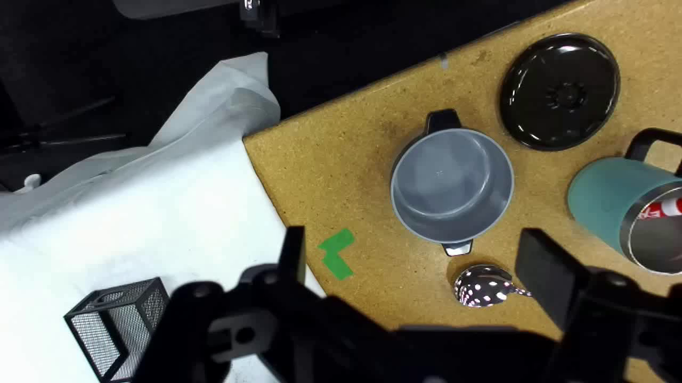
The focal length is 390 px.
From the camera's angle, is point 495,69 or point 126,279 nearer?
point 495,69

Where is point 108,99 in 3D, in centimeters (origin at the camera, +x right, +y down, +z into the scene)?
(-67.2, -27.3, 112.9)

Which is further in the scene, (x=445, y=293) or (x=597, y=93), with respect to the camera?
(x=445, y=293)

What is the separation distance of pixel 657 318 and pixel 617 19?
415 millimetres

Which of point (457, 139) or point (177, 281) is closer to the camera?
point (457, 139)

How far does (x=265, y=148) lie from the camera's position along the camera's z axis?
46.1 cm

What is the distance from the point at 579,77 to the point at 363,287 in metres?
0.350

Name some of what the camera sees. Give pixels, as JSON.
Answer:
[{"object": "mesh box", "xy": [118, 325]}]

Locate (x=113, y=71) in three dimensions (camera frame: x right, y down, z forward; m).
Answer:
(-0.671, -0.359, 1.149)

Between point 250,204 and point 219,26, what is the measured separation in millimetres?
823

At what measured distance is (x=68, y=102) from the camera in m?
1.178

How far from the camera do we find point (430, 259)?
1.657ft

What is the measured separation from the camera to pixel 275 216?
0.486m

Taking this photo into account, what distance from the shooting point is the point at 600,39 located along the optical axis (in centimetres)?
41.3

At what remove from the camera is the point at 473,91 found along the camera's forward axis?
0.432m

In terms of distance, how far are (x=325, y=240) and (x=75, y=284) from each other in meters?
0.352

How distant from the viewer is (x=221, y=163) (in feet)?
1.531

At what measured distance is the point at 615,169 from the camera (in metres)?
0.417
